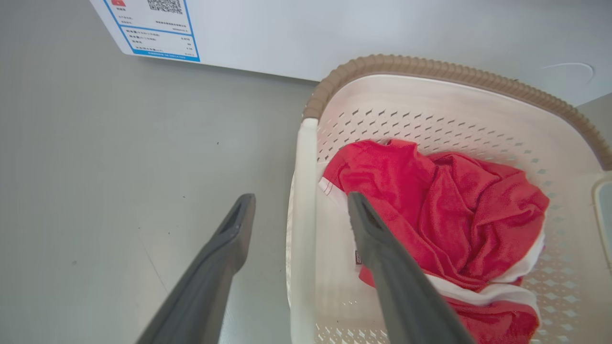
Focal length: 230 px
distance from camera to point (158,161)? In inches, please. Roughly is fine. I'd estimate 11 inches.
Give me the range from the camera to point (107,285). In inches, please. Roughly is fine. Maybe 9 inches.
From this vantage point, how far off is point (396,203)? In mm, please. Its depth is about 248 millimetres.
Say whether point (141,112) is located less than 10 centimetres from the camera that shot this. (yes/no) No
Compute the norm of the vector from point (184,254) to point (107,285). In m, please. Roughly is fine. approx 0.08 metres
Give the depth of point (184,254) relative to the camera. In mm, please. It's about 248 millimetres away.
